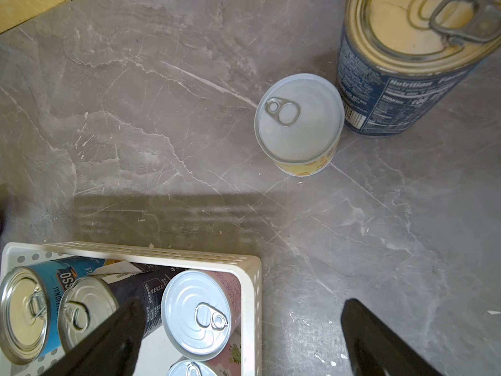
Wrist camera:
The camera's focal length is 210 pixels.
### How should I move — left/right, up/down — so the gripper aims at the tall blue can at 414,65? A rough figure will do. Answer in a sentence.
That's 98 mm right and 93 mm up.

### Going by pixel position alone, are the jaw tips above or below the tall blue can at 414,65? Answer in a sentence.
In the picture, the jaw tips are below the tall blue can at 414,65.

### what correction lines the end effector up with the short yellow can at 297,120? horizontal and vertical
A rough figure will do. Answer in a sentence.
Adjust 51 mm right and 55 mm up.

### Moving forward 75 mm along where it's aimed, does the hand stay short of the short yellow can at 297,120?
Yes

